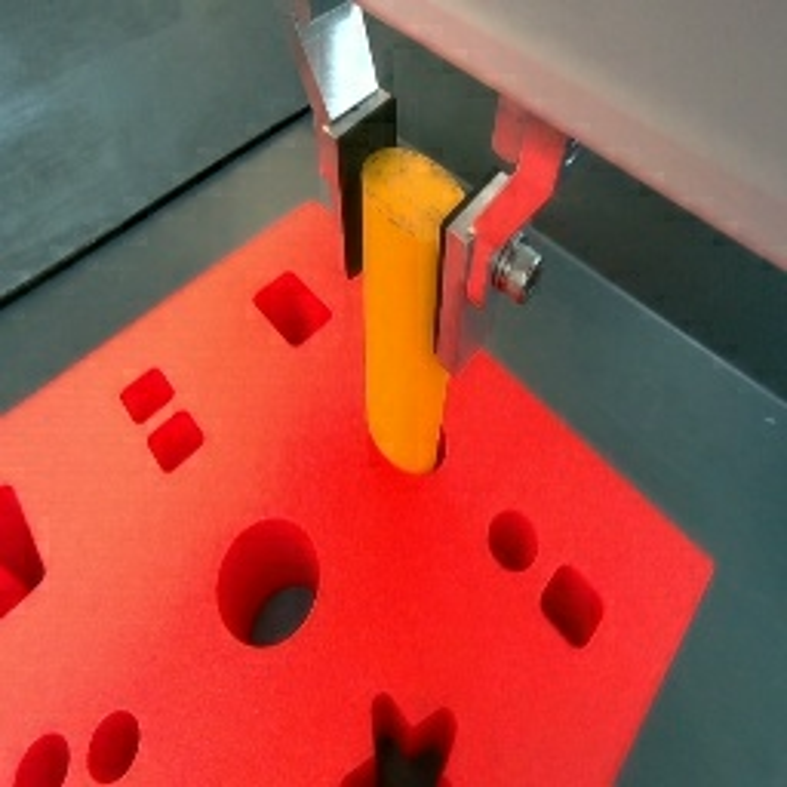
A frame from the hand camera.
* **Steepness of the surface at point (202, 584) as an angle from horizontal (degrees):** 0
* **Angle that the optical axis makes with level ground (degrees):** 52
